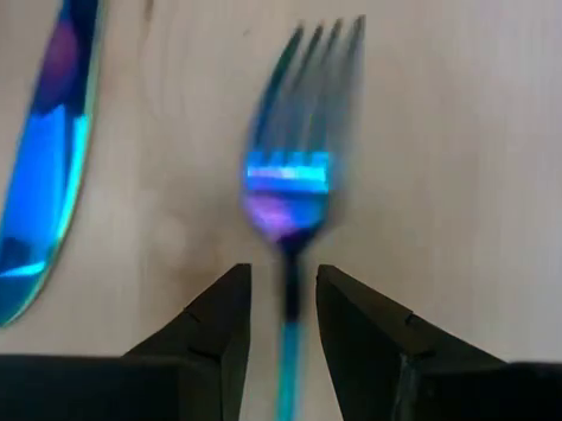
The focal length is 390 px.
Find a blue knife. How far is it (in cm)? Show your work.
Position in the image: (45, 178)
Endpoints: (15, 156), (83, 172)
Span in pixels = √((83 − 15)² + (172 − 156)²) = 70 px
Physical span ≈ 2.2 cm
Depth = focal length × physical span / span in pixels = 390 × 2.2 / 70 = 12.3 cm
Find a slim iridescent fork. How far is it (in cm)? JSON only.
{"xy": [294, 178], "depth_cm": 11.8}
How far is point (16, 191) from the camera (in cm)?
11.9
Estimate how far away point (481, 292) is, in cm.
12.3
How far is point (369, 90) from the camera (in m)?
0.122
